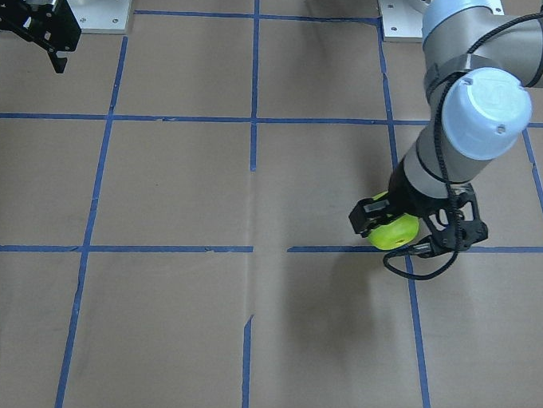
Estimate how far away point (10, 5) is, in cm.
53.1
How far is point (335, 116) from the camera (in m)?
0.989
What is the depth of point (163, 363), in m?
0.765
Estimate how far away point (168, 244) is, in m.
0.850
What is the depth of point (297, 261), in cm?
84.9
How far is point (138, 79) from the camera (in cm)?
100.4
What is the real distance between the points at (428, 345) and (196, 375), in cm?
32.9
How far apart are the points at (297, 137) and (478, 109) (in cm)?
48.5
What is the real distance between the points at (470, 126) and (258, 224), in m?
0.450
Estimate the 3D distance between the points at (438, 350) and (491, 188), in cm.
29.0
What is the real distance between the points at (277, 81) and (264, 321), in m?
0.434
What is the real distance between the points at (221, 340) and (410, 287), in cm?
28.9
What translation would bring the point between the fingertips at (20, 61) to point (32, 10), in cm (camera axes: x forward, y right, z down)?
-8.2, 5.2, -3.3
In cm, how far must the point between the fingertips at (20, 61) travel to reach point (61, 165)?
31.9
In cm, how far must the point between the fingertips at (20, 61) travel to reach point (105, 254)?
33.2
